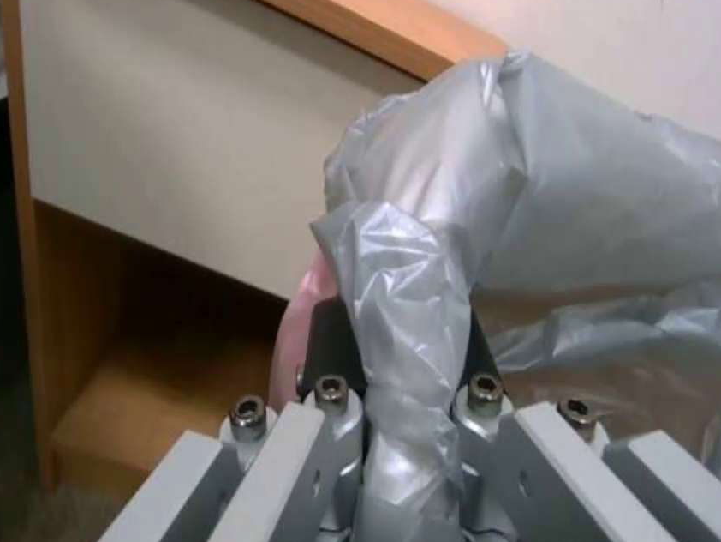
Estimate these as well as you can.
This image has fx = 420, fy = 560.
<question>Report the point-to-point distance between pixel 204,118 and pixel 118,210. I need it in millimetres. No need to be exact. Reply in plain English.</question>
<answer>Around 89 mm.</answer>
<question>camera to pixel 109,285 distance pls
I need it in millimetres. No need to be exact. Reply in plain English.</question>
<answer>Roughly 451 mm from the viewpoint.</answer>
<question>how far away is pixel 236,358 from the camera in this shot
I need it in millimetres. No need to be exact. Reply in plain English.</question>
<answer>Roughly 556 mm from the viewpoint.</answer>
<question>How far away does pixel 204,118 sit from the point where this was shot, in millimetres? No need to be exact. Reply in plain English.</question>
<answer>263 mm from the camera.</answer>
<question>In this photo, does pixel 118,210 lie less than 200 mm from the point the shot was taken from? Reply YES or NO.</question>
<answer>NO</answer>
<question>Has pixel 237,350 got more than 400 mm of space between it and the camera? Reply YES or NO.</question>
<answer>YES</answer>
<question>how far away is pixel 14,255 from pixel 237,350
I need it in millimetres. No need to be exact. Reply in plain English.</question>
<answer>Looks like 283 mm.</answer>
